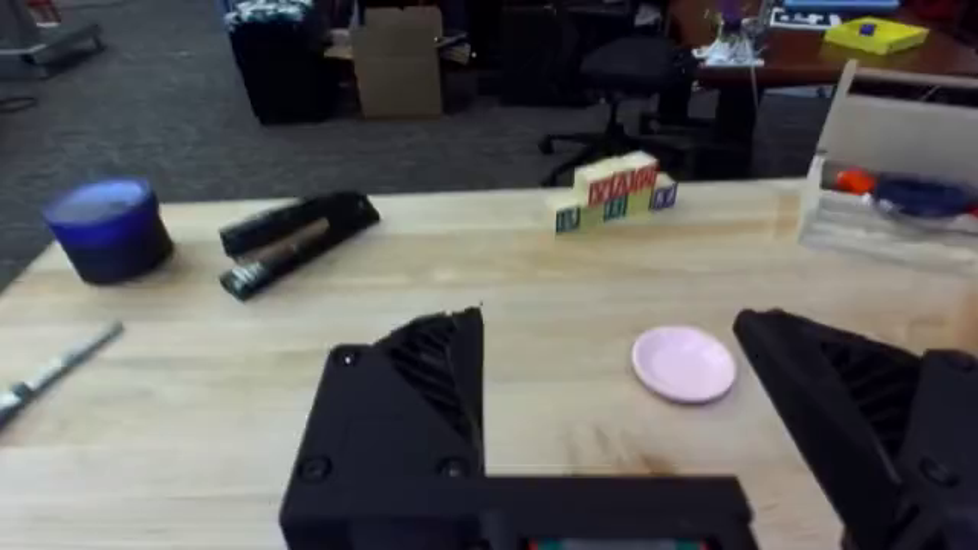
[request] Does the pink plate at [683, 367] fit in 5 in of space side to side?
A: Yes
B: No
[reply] A
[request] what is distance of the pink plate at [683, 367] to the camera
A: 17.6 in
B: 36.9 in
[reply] A
